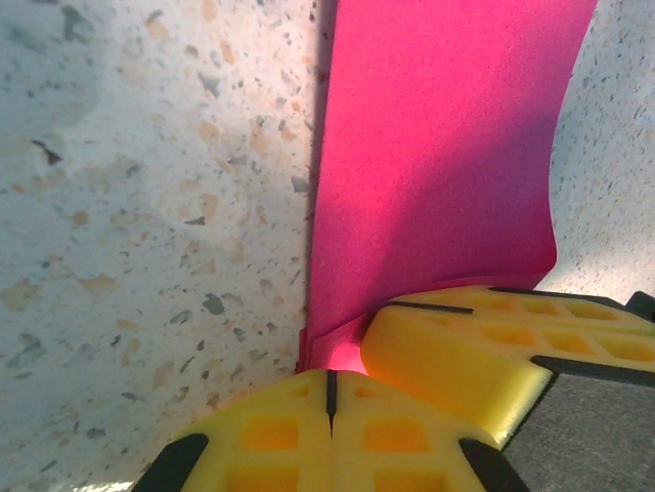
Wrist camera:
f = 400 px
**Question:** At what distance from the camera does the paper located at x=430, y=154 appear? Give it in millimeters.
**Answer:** Approx. 94 mm.

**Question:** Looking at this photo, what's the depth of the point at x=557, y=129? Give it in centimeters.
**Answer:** Approx. 13 cm.

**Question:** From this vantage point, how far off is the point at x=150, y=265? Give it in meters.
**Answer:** Approx. 0.06 m.

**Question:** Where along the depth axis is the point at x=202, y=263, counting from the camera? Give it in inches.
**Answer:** Approx. 3 in.

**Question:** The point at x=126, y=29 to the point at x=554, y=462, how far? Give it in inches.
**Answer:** Approx. 4 in.

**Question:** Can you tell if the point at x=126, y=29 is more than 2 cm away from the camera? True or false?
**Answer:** True.

